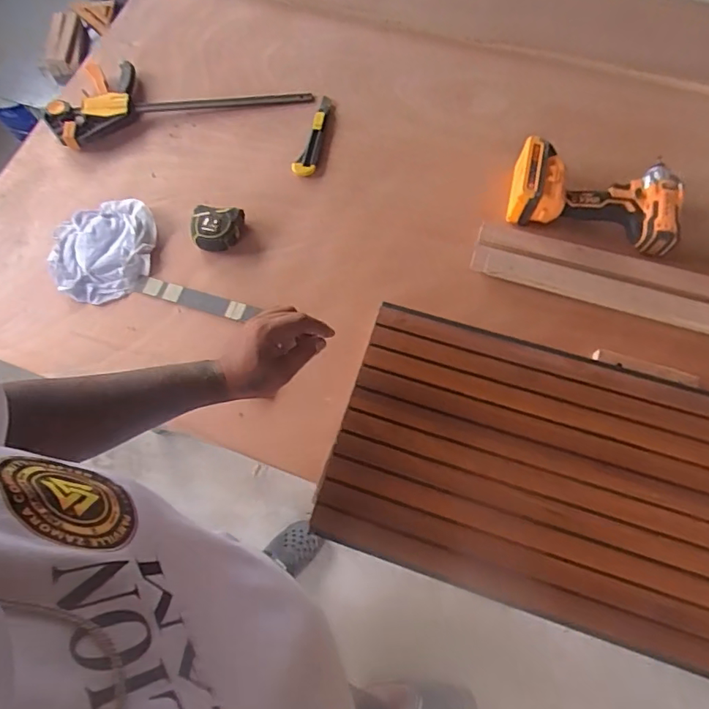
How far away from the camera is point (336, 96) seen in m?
0.91

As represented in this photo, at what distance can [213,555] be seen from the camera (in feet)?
1.19

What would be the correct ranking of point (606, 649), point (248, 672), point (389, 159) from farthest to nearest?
point (606, 649)
point (389, 159)
point (248, 672)

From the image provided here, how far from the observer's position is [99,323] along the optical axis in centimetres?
76.6

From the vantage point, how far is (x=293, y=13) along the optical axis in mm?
995

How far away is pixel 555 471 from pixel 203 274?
1.868ft

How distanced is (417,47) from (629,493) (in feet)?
2.69

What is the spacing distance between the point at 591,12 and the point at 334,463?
1112 millimetres

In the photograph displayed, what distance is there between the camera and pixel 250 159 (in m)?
0.86

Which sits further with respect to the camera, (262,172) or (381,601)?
(381,601)

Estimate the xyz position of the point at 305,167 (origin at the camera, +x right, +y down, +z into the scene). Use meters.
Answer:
(-0.082, -0.311, 0.844)

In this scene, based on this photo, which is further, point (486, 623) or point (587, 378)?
point (486, 623)

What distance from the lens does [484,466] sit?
621 mm

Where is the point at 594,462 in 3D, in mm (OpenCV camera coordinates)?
(283, 126, 618)

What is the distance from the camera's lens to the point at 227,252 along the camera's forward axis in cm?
79.5

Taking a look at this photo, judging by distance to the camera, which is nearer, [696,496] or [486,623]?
[696,496]

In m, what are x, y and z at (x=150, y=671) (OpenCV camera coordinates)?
(-0.095, 0.147, 0.241)

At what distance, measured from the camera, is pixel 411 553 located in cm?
59.5

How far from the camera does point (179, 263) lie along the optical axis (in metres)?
0.80

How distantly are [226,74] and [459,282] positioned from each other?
0.61m

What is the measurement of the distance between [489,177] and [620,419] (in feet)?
1.39

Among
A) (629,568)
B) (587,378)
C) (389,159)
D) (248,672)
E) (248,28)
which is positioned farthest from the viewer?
(248,28)

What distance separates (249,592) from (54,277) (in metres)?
0.64
